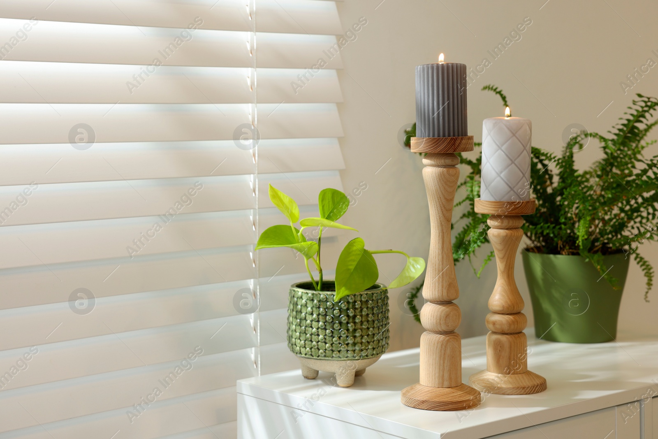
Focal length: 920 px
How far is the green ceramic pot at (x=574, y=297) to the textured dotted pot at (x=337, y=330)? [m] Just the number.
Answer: 0.46
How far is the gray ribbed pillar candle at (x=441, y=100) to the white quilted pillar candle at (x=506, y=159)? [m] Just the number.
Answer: 0.15
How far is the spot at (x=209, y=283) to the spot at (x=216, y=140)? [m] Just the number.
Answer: 0.20
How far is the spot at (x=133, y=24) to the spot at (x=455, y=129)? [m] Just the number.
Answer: 0.45
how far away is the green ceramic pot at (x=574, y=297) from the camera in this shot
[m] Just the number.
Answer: 1.45
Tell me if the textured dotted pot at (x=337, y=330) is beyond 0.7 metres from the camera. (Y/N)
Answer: Y
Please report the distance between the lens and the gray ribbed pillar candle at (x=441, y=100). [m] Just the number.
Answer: 1.11
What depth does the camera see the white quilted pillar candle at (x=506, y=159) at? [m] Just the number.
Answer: 1.21
